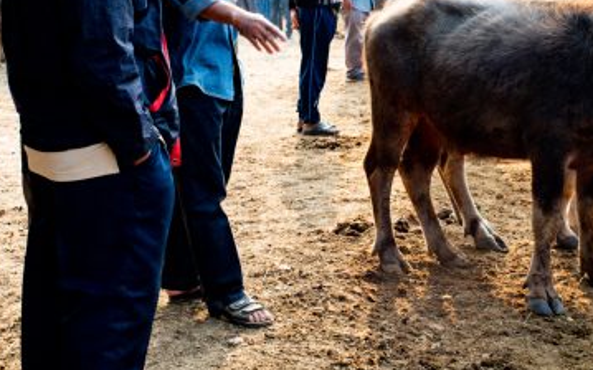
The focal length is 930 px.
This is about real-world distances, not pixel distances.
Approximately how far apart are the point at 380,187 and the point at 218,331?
142cm

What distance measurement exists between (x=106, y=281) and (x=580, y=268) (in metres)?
3.16

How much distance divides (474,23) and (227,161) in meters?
1.57

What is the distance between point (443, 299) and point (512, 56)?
1.35m

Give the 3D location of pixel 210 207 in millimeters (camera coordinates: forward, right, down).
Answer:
(4447, -392, 102)

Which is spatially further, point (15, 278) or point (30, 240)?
point (15, 278)

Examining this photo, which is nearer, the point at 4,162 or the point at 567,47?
the point at 567,47

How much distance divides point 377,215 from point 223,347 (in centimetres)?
146

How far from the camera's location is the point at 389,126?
5.42 meters

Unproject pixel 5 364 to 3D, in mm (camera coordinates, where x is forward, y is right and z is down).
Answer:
(4271, -1237, 768)

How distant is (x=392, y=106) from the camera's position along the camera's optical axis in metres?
5.38

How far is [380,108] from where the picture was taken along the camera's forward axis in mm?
5452

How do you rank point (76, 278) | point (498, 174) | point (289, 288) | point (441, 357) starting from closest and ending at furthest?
point (76, 278) → point (441, 357) → point (289, 288) → point (498, 174)

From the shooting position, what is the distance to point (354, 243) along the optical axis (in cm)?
579

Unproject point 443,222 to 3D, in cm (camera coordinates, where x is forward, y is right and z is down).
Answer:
(636, 101, 26)

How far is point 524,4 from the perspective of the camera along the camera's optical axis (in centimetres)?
507

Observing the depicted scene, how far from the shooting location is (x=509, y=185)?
7280mm

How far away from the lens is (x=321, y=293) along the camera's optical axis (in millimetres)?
4927

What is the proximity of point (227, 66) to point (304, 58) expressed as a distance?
4509 millimetres

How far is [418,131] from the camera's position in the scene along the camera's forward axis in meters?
5.57

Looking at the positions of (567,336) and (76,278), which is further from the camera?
(567,336)

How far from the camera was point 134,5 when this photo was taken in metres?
2.94

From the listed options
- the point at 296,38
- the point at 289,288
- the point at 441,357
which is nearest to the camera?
the point at 441,357
